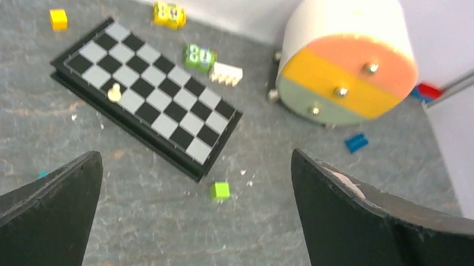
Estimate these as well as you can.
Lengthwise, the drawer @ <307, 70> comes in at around 8.6 inches.
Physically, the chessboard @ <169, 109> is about 12.3 inches in length.
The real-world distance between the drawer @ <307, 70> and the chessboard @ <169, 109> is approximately 10.3 inches.
